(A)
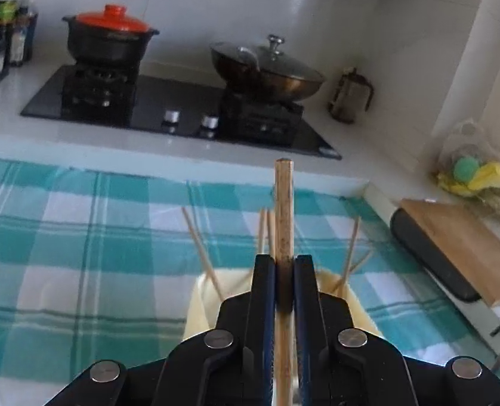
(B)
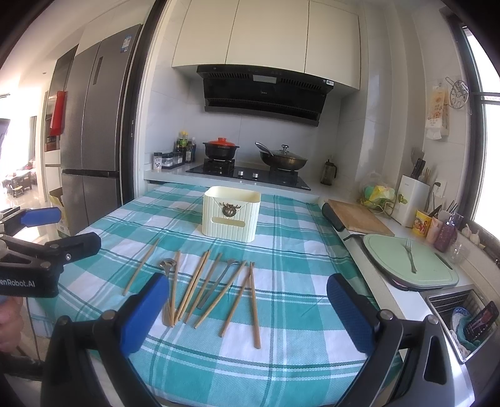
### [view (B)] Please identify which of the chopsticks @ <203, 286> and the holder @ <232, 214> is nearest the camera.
the chopsticks

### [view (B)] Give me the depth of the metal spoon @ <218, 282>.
38.8 cm

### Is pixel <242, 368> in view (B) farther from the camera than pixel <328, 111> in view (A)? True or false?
false

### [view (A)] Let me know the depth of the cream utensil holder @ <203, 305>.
31.5 cm

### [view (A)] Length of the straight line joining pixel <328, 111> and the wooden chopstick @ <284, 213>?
125.3 cm

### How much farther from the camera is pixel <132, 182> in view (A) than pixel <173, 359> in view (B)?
44.5 cm

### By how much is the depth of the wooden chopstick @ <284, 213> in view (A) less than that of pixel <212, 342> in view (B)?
11.6 cm

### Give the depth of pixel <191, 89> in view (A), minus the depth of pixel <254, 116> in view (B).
-34.1 cm

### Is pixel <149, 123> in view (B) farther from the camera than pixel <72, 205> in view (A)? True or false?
true

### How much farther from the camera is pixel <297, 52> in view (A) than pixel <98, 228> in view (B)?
71.5 cm

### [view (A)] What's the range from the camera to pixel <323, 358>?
7.4 cm

